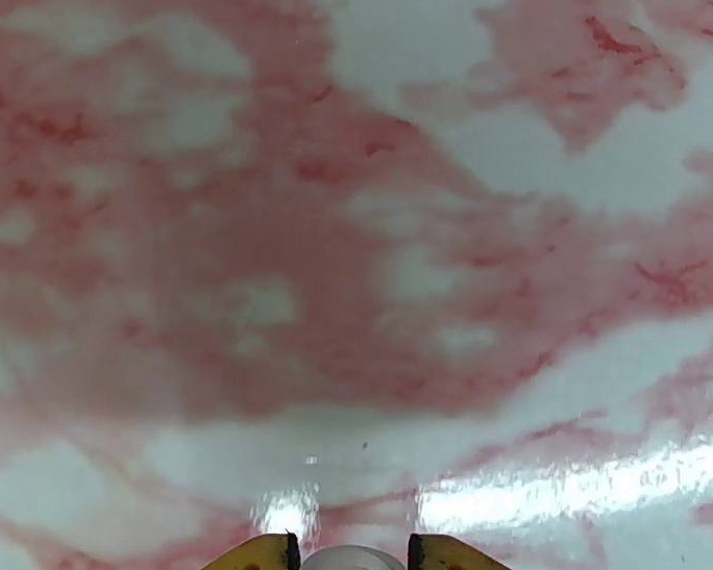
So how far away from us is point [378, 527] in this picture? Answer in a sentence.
The estimated depth of point [378, 527] from the camera is 4.8 inches.
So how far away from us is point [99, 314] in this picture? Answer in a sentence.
The estimated depth of point [99, 314] from the camera is 4.4 inches.
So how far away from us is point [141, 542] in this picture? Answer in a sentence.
The estimated depth of point [141, 542] from the camera is 5.0 inches.
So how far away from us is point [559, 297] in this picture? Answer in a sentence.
The estimated depth of point [559, 297] from the camera is 4.3 inches.
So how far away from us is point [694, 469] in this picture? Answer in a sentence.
The estimated depth of point [694, 469] from the camera is 4.6 inches.
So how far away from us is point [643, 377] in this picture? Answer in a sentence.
The estimated depth of point [643, 377] from the camera is 4.4 inches.
